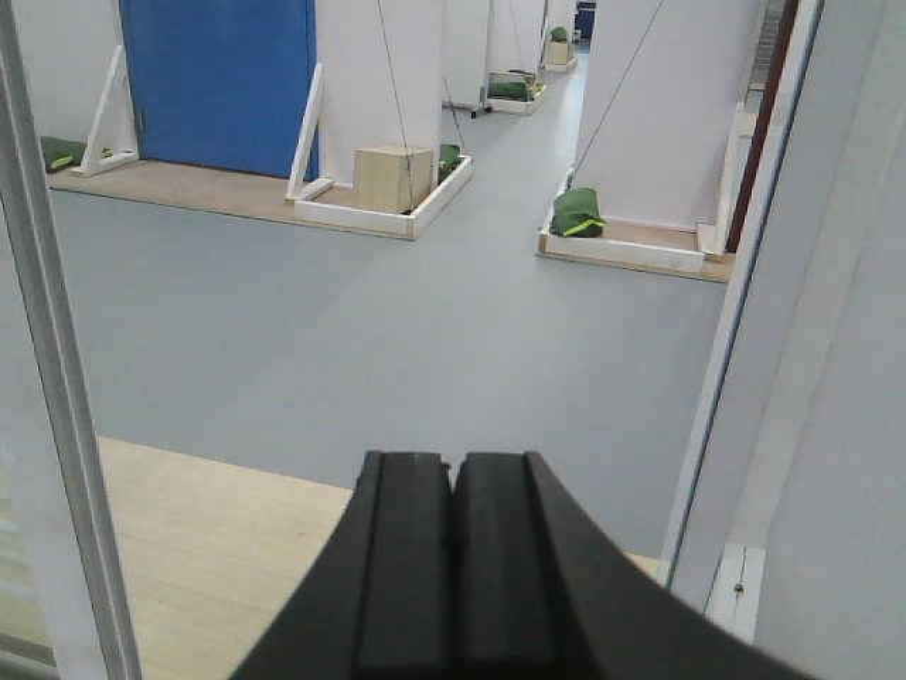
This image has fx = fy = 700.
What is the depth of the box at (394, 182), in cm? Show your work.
True span ≈ 27.1 cm
Opposite edges: (394, 146), (394, 213)
Apparent span = 213 - 146 = 67 px
Depth = focal length * true span / apparent span = 700 * 27.1 / 67 = 283.1 cm
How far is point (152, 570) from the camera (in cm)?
125.3
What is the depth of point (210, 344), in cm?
200.3
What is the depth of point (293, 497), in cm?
143.4
